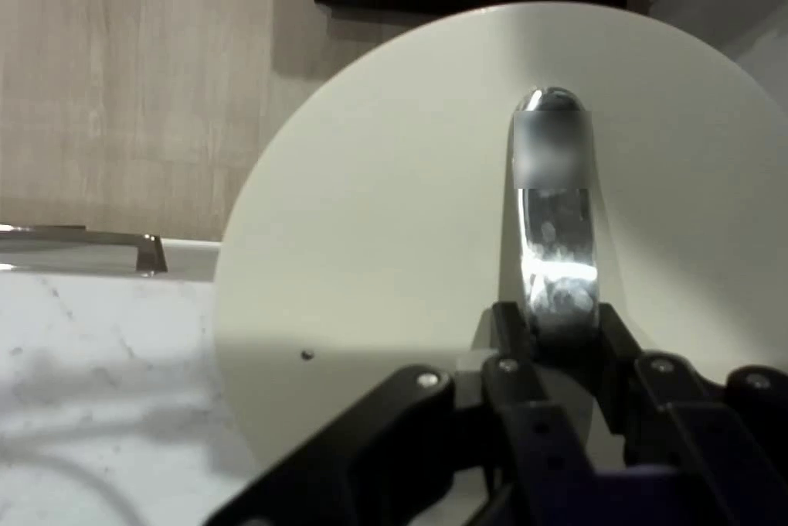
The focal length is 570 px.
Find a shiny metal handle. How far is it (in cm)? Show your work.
Location: (551, 122)
Opposite edges: (549, 88), (559, 343)
Size in pixels = √((559 − 549)² + (343 − 88)²) = 255 px
Real size ≈ 6.9 cm
Distance = focal length × real size ÷ size in pixels = 570 × 6.9 ÷ 255 = 15.4 cm
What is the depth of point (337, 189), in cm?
16.0
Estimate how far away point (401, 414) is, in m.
0.11
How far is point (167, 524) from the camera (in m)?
0.24
